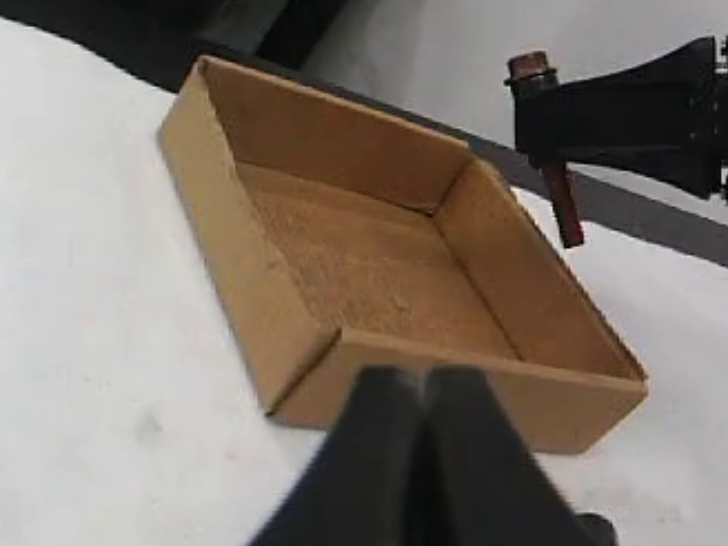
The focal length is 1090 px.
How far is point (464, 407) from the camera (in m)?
0.104
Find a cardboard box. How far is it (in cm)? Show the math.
Position in the image: (360, 240)
Opposite edges: (192, 221), (638, 365)
Apparent size = √((638 - 192)² + (365 - 221)²) = 469 px
Physical size ≈ 18.2 cm
Distance from the camera = focal length × physical size / apparent size = 1090 × 18.2 / 469 = 42.3 cm
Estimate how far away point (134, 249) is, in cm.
36.9
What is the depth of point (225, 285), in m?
0.370
